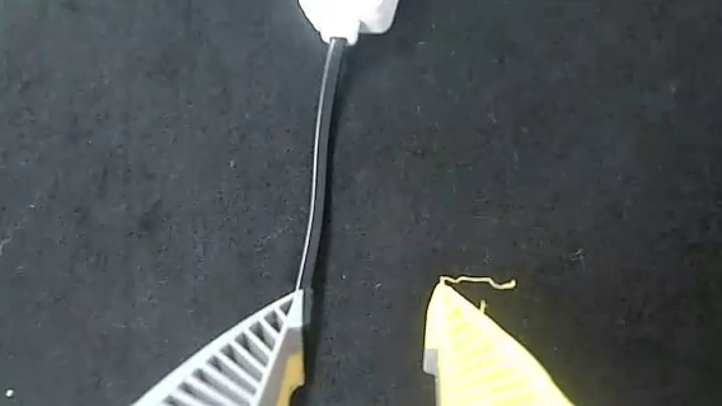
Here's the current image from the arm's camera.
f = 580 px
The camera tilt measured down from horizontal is 67°.
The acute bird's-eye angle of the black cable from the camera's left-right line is 82°.
